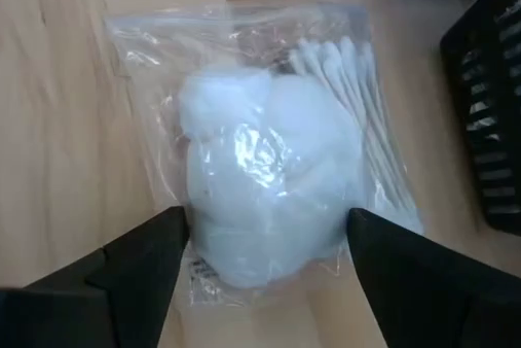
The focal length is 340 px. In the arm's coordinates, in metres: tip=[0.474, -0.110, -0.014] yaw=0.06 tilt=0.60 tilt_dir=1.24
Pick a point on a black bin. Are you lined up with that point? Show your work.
Black bin: pixel (503, 43)
Spot straight below the gripper: (266, 220)
Gap right in the picture ≈ 0.087 m
Gap up in the picture ≈ 0.066 m
Picture right, in the arm's axes = (cos(yaw), sin(yaw)) = (cos(0.06), sin(0.06)) = (0.998, 0.060)
Picture up, in the arm's axes = (-sin(yaw), cos(yaw)) = (-0.060, 0.998)
Move = gap right × picture right + gap up × picture up = 0.087 × (0.998, 0.060) + 0.066 × (-0.060, 0.998) = (0.083, 0.071) m
Target = tip + move = (0.474, -0.110) + (0.083, 0.071) = (0.557, -0.039) m
Distance to move = √(0.083² + 0.071²) = 0.109 m
Lined up (within 0.02 m)? 0.109 ≥ 0.02, so no
